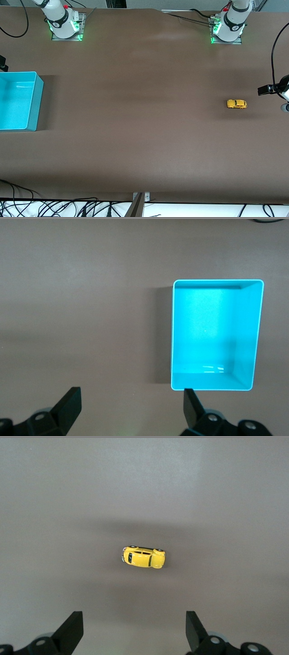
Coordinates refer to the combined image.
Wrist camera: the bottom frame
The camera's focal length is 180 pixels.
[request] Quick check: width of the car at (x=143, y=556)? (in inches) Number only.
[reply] 1.9
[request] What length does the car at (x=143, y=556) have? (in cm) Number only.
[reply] 10.6
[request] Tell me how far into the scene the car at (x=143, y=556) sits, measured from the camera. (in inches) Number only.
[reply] 16.6
